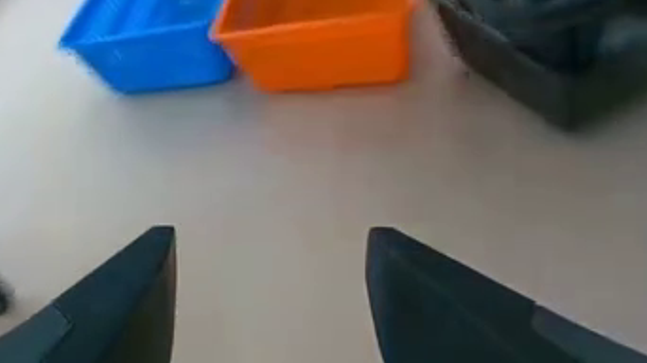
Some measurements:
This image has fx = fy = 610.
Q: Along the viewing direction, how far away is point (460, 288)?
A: 8.4 cm
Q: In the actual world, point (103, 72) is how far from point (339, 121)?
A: 16.2 cm
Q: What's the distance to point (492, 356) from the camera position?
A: 7.2 cm
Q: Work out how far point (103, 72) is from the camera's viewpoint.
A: 38.5 cm
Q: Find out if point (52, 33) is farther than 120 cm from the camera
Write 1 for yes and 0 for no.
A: 0
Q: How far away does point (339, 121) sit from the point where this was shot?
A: 34.9 cm
